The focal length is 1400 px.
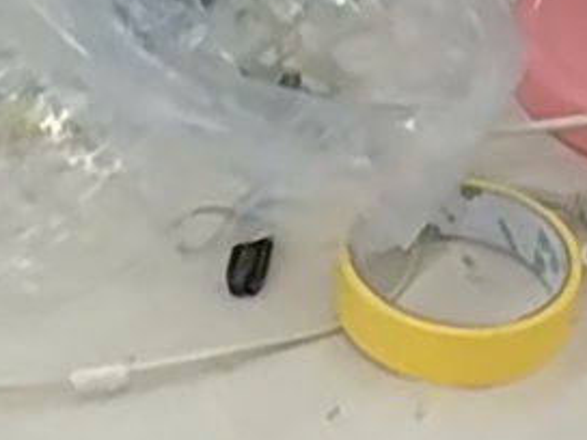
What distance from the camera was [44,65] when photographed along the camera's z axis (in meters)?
0.451

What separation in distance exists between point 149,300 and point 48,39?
109mm

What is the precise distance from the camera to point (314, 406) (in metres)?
0.472

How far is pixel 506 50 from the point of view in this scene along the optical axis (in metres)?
0.526

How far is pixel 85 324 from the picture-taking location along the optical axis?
501 mm

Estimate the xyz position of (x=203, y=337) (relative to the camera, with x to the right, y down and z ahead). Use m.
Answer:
(-0.031, 0.042, 0.499)

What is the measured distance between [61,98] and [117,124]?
2.0 cm

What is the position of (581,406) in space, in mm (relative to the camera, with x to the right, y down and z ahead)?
(98, 64, 470)

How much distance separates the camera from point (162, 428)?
0.461 meters

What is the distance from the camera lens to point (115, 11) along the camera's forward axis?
16.89 inches

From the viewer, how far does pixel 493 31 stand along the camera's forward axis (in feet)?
1.701

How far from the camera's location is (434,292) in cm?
53.2

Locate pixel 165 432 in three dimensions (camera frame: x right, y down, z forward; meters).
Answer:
(-0.041, 0.069, 0.459)

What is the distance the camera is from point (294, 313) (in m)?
0.508

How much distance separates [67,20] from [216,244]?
0.119 m
